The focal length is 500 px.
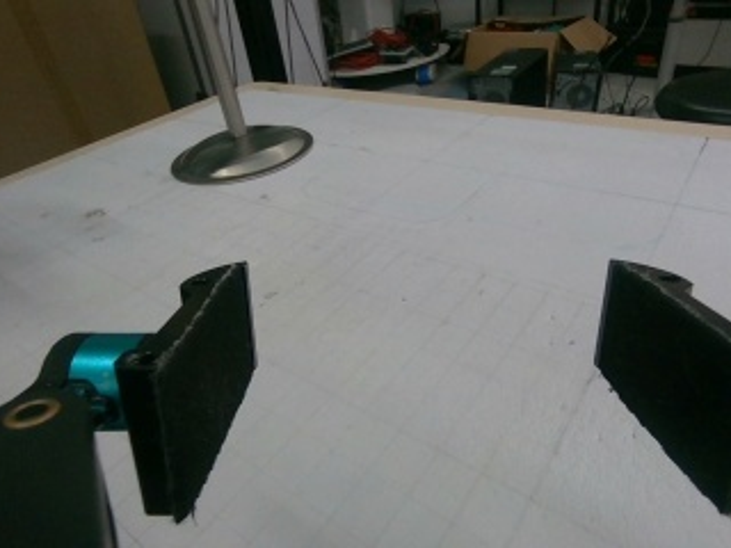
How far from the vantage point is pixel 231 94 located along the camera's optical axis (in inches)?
19.04

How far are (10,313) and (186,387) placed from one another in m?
0.330

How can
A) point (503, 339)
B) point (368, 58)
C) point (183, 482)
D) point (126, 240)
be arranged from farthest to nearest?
point (368, 58) → point (126, 240) → point (503, 339) → point (183, 482)

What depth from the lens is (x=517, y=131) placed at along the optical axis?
476 mm

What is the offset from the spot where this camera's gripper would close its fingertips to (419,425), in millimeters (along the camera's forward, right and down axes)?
(104, 13, 60)

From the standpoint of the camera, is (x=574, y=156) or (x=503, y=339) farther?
(x=574, y=156)

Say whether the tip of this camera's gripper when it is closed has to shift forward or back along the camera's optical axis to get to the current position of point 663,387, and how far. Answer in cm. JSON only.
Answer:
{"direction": "back", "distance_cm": 2.8}

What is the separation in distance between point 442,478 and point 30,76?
6.048 ft

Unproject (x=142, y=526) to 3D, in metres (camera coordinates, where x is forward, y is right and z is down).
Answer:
(0.196, -0.088, 0.099)

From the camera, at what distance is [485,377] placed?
234mm

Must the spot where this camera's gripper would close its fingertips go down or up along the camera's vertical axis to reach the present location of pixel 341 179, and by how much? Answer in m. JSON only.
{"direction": "up", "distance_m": 0.089}

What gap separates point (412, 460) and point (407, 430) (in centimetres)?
1.5

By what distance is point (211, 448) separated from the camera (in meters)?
0.082

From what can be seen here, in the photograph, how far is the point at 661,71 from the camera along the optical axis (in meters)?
1.762

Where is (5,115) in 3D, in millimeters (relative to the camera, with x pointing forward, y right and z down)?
(1511, -1089, -481)

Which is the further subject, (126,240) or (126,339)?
(126,240)

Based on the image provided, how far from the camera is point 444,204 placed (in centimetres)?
37.6

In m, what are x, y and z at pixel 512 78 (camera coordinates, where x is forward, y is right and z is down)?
(1.646, 0.493, -0.654)

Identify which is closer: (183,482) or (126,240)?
(183,482)

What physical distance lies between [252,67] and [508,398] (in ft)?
4.963

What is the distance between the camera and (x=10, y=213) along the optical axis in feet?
1.545

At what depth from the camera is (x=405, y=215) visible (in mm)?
369

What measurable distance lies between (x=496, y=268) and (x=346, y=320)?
0.098 m

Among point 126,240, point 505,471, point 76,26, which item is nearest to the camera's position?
point 505,471

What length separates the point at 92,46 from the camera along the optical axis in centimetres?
165.3

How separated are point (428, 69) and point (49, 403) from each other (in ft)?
10.359

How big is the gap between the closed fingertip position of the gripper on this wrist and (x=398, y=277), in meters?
0.196
